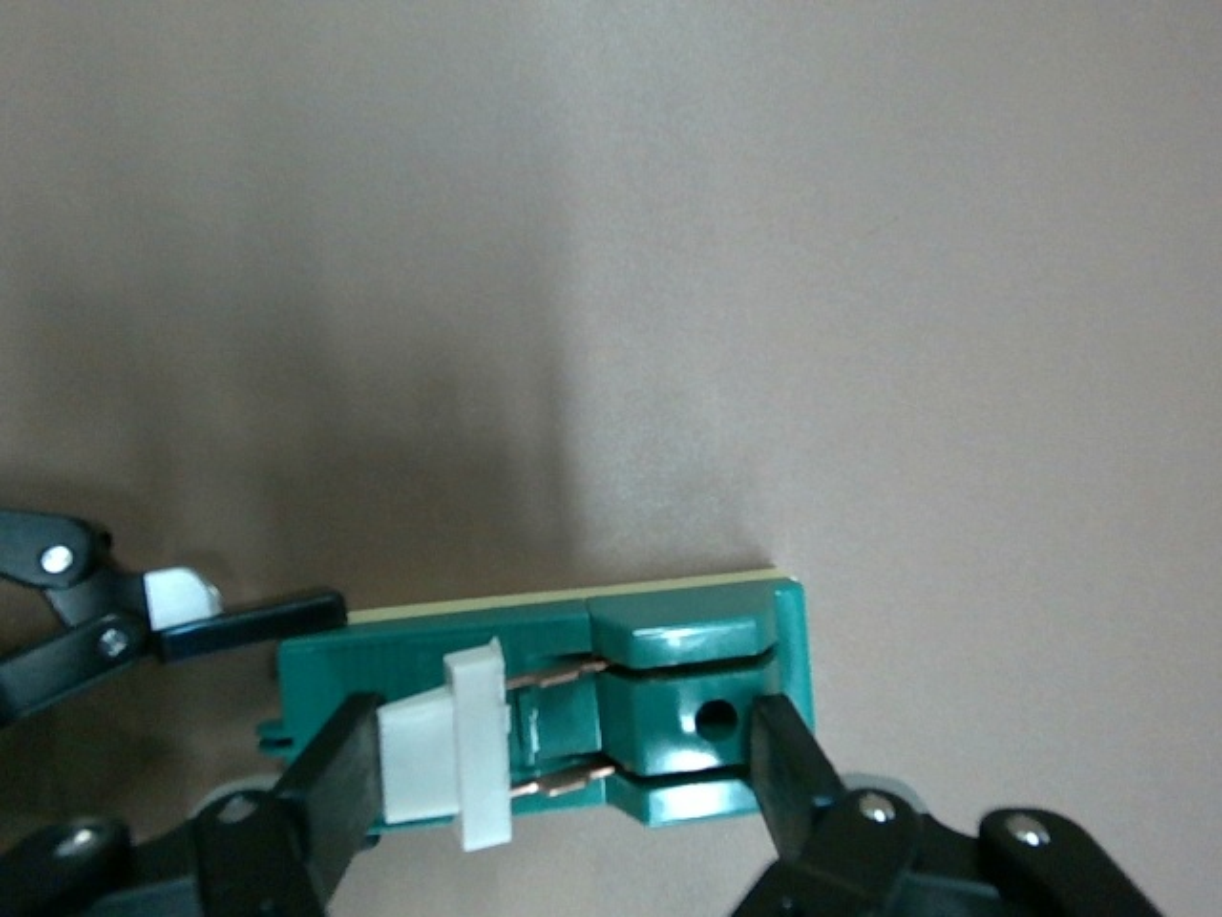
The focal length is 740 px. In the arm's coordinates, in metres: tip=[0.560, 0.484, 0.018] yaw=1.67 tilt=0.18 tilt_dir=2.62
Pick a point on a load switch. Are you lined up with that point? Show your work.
Load switch: at (688, 717)
Where the gripper would land: (567, 730)
Error right in the picture ≈ 0.024 m
Error up in the picture ≈ 0.007 m
Picture right, in the arm's axes = (cos(yaw), sin(yaw)) = (cos(1.67), sin(1.67)) = (-0.099, 0.995)
Picture up, in the arm's axes = (-sin(yaw), cos(yaw)) = (-0.995, -0.099)
Move = error right * picture right + error up * picture up = 0.024 * (-0.099, 0.995) + 0.007 * (-0.995, -0.099) = (-0.009, 0.023) m
Target = tip + move = (0.560, 0.484) + (-0.009, 0.023) = (0.551, 0.507) m
Length of the move = sqrt((-0.009)^2 + 0.023^2) = 0.025 m
Lined up (within 0.02 m)? 0.025 >= 0.02, so no
